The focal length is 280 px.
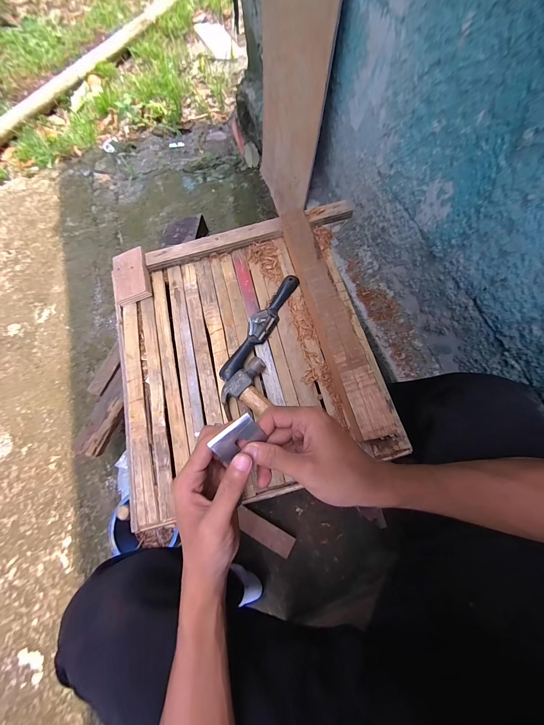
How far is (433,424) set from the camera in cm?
32.4

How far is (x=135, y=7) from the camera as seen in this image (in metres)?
1.634

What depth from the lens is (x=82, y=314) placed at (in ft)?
3.099

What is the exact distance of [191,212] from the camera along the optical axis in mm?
1045

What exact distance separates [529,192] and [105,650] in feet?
2.222

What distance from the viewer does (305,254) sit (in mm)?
407

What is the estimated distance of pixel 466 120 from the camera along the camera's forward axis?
0.380 m

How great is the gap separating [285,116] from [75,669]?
3.780 feet

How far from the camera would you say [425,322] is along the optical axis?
2.064 feet

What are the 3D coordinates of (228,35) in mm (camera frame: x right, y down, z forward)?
(-235, -1758, 1479)

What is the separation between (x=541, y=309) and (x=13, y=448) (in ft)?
4.130

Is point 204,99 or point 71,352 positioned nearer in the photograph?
point 71,352

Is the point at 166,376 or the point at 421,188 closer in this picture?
the point at 166,376

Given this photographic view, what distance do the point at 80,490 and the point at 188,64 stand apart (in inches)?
76.96

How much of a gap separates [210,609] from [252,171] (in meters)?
1.349

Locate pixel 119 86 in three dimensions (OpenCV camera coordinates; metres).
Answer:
(-0.736, -1.337, 1.331)

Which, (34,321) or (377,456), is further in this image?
(34,321)

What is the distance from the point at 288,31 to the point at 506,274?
741mm

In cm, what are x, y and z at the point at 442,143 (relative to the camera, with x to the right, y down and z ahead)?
(26.5, -34.2, 42.8)

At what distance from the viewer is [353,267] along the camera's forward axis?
2.503 feet

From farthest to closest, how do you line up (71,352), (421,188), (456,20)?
(71,352) → (421,188) → (456,20)

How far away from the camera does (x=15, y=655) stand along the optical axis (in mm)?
639

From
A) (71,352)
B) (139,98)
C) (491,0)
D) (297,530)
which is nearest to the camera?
(491,0)
